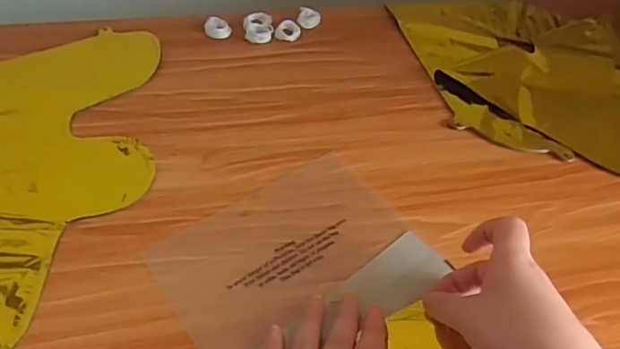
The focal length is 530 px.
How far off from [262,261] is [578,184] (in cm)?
29.3

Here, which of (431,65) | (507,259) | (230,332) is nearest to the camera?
(507,259)

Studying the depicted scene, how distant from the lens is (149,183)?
18.25 inches

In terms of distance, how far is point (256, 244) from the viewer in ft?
1.398

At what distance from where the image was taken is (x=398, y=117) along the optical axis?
1.770 feet

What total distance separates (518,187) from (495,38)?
23.4 centimetres

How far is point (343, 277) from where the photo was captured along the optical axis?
40.9 cm

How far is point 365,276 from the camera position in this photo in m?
0.411

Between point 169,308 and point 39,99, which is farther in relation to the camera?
point 39,99

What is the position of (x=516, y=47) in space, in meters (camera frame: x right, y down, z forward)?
(0.236, -0.145, 0.606)

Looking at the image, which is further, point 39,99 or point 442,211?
point 39,99

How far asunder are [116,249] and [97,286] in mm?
34

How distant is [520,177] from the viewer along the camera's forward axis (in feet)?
1.590

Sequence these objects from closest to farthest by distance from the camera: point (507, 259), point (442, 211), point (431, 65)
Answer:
point (507, 259) < point (442, 211) < point (431, 65)

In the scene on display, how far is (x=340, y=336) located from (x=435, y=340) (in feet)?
0.227

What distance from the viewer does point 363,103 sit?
1.813 feet

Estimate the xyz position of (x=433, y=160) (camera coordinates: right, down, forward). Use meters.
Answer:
(0.116, -0.013, 0.497)

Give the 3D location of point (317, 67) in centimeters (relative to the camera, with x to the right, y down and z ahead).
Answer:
(0.8, -11.9, 59.1)

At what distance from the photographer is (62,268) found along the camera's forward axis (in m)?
0.402

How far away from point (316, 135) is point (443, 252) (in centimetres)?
16.8

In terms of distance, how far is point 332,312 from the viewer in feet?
1.258

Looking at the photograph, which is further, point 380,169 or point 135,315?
point 380,169

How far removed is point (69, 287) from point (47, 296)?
15 millimetres
